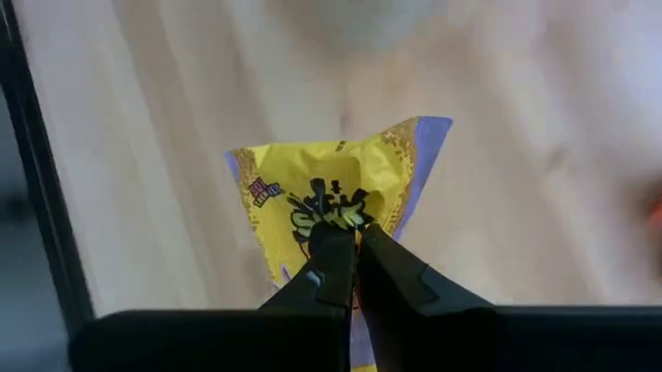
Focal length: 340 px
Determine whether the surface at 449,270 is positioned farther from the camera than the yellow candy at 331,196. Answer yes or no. yes
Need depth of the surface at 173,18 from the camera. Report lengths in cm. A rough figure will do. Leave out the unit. 22
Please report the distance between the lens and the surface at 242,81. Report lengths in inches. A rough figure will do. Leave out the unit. 8
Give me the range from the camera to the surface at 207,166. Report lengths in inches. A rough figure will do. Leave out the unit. 8
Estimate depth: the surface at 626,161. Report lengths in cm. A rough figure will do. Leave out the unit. 18
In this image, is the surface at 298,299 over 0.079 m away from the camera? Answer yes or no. no
